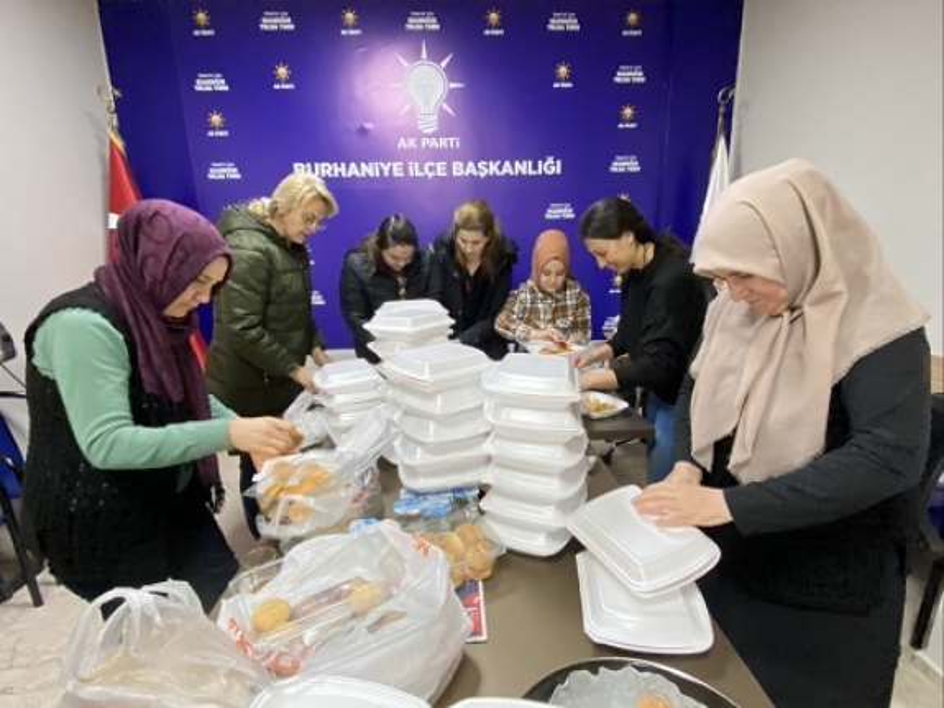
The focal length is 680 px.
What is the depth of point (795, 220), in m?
1.158
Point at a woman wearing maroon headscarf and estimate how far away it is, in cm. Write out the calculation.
Position in the image: (135, 416)
Edge pixels: (125, 583), (145, 202)
Span in the image = √((145 − 125)² + (583 − 202)²) = 382 px
Physical span ≈ 80.2 cm
Depth = focal length × physical span ÷ span in the image = 680 × 80.2 ÷ 382 = 142.8 cm
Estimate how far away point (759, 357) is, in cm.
128.2
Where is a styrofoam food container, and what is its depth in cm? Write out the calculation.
Position in the image: (641, 544)
Edge pixels: (573, 513), (705, 572)
Span in the image = √((705 − 573)² + (572 − 513)²) = 145 px
Physical span ≈ 24.6 cm
Depth = focal length × physical span ÷ span in the image = 680 × 24.6 ÷ 145 = 115.4 cm
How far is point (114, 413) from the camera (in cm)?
132.4
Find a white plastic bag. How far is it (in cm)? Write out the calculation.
Position in the image: (371, 636)
Edge pixels: (224, 603), (470, 623)
Span in the image = √((470 − 224)² + (623 − 603)²) = 247 px
Physical span ≈ 36.8 cm
Depth = focal length × physical span ÷ span in the image = 680 × 36.8 ÷ 247 = 101.3 cm
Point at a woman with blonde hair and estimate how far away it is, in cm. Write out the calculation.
Position in the image: (268, 304)
Edge pixels: (252, 531), (288, 176)
Span in the image = √((288 − 252)² + (531 − 176)²) = 357 px
Physical span ≈ 125.5 cm
Depth = focal length × physical span ÷ span in the image = 680 × 125.5 ÷ 357 = 239.0 cm
